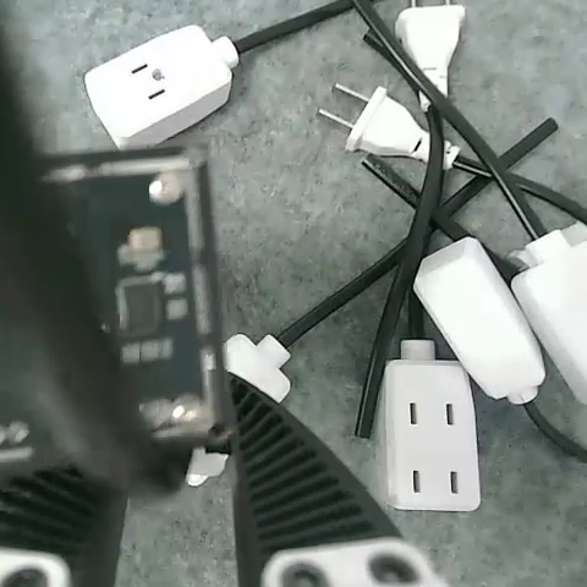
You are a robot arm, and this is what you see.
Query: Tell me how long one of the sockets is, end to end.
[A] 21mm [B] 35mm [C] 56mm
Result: C
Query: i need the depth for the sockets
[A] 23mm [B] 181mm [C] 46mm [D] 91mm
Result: B
